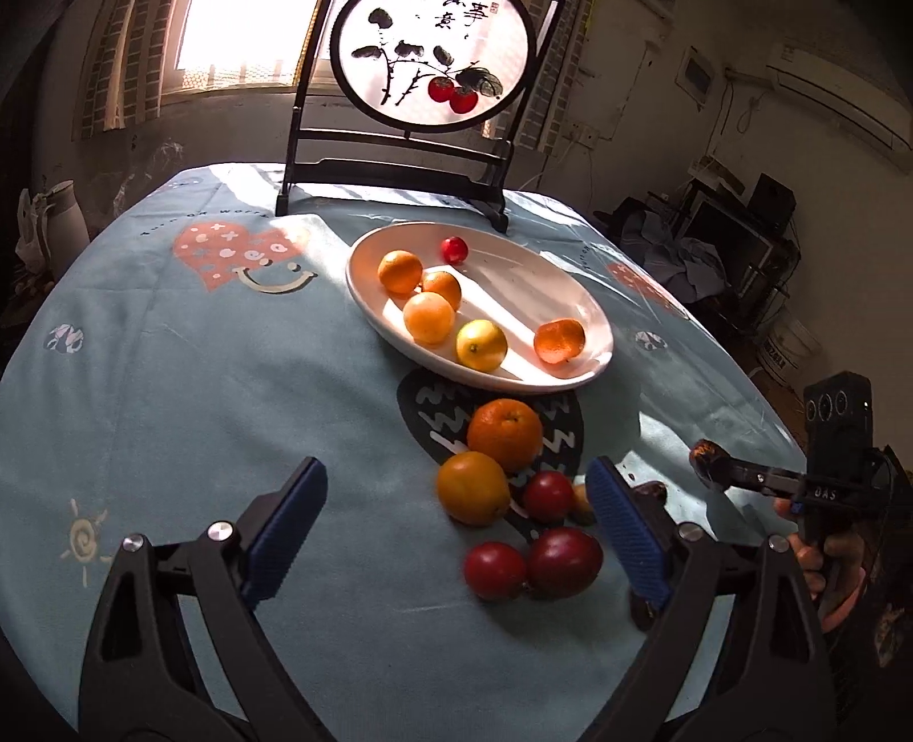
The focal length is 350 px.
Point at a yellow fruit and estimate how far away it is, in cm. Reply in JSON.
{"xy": [480, 338], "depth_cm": 23.8}
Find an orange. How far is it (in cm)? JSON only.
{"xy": [505, 428], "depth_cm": 19.6}
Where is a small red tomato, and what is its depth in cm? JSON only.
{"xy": [492, 568], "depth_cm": 14.1}
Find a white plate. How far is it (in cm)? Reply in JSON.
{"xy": [508, 284], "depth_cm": 38.8}
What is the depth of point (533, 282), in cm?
40.4
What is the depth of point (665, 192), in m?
1.346
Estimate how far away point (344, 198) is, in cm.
47.7
